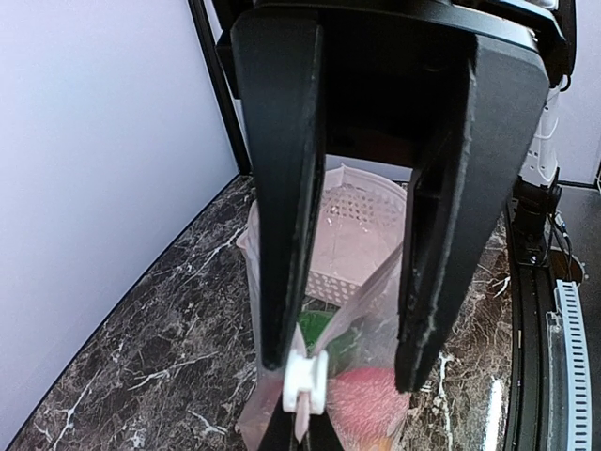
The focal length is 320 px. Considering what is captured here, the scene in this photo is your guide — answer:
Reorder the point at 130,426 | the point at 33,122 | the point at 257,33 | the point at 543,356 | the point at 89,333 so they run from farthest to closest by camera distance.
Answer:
the point at 89,333 → the point at 33,122 → the point at 130,426 → the point at 543,356 → the point at 257,33

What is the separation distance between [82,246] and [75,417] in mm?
325

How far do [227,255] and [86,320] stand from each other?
0.337 meters

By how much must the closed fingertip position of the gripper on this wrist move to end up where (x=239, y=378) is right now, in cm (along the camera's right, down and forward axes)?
(-7.9, 16.4, 33.5)

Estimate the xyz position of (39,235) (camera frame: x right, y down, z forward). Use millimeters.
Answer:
(-459, 15, 460)

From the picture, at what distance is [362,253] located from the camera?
57.5 centimetres

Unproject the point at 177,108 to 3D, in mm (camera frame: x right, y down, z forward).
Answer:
(-290, -296, 735)

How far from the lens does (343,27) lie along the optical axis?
2.45 inches

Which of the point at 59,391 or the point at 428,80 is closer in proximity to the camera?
the point at 428,80

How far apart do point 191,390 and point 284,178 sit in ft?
1.517

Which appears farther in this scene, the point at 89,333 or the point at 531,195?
the point at 89,333

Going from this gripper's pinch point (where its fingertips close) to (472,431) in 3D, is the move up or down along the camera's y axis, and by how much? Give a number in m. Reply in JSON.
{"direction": "down", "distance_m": 0.190}

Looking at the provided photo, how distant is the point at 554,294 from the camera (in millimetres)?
392

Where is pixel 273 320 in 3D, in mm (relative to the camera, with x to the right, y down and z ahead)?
(-4, 19, 63)

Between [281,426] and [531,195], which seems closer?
[281,426]

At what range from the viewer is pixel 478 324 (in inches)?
15.84

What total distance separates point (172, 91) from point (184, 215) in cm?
31.8

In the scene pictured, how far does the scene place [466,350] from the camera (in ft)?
1.238

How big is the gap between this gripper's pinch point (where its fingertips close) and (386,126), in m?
0.091

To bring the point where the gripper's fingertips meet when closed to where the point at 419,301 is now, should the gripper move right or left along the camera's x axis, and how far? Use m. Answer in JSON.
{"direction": "right", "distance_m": 0.025}

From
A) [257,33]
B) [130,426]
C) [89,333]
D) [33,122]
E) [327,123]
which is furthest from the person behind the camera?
[89,333]

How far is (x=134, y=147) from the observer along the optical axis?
2.095 feet

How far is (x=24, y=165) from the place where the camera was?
16.58 inches

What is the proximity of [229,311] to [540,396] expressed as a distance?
49.7 centimetres

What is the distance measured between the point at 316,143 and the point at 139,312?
0.617m

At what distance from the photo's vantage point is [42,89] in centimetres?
42.4

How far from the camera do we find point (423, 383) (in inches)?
2.40
